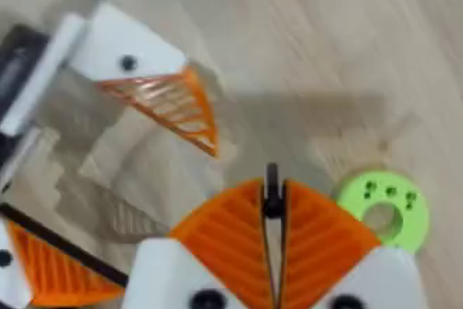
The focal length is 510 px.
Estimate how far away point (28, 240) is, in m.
0.286
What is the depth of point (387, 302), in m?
0.139
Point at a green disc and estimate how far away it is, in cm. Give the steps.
Position in the image: (377, 189)
Edge pixels: (356, 177), (425, 236)
Span in the image = √((425 - 356)² + (236 - 177)²) = 91 px
Actual span ≈ 8.5 cm
Depth = focal length × actual span / span in the image = 510 × 8.5 / 91 = 47.6 cm
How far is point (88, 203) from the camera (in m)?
0.463
